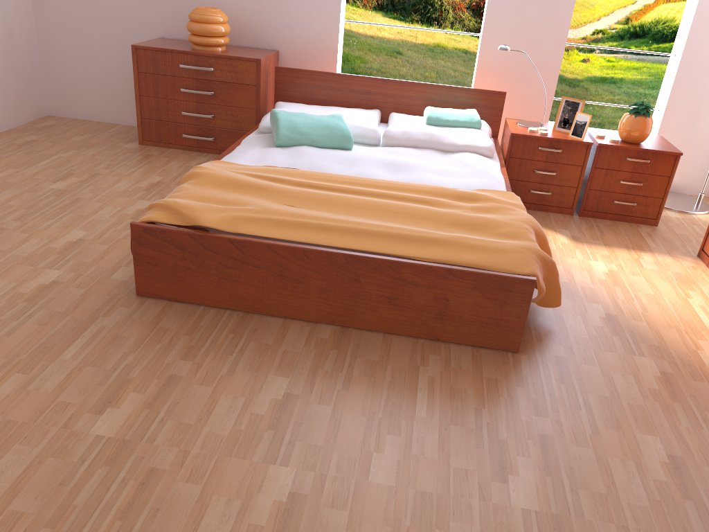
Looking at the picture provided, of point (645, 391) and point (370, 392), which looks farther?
point (645, 391)

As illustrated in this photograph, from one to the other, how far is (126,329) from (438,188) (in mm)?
1372

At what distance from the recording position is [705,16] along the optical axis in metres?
3.59

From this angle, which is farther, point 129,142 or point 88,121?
point 88,121

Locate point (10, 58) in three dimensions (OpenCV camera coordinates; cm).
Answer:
(-223, -134, 398)

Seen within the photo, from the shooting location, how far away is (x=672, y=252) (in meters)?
3.13

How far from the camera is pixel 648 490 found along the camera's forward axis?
164cm

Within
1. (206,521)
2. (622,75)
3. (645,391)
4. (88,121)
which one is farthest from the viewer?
(622,75)

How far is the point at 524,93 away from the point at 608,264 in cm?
148

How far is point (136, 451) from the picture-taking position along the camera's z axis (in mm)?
1614

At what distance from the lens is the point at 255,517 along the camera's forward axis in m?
1.46

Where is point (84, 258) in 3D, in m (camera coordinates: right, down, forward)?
(-1.12, -0.03, 2.55)

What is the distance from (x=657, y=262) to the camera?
9.84ft

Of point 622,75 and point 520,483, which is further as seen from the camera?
point 622,75

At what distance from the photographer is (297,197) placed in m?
2.45

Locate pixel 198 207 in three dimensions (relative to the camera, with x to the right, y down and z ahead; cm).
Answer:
(-57, -22, 226)

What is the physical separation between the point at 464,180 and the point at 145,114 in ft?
7.13

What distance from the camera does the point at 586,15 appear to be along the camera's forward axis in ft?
17.8

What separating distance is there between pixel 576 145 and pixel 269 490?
2587mm

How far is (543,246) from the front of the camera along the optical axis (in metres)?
2.47

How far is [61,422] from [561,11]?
3460mm

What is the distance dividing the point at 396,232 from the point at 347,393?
0.63 m

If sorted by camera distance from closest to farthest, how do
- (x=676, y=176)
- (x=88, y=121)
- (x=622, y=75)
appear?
(x=676, y=176)
(x=88, y=121)
(x=622, y=75)
